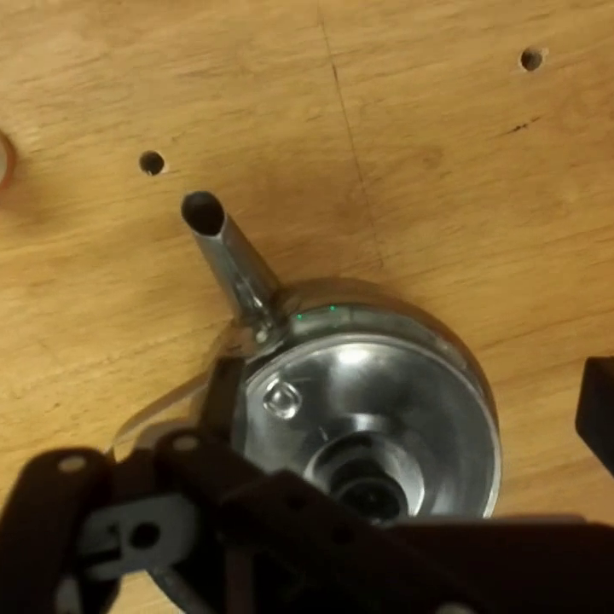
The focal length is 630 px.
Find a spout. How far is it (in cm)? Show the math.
Location: (248, 282)
Endpoints: (211, 269), (253, 248)
Size in pixels = √((253 − 211)² + (269 − 248)²) = 47 px
True size ≈ 1.6 cm
Depth = focal length × true size / size in pixels = 630 × 1.6 / 47 = 21.4 cm
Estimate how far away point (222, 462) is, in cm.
10.8
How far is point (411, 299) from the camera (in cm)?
27.1
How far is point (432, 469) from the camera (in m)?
0.191
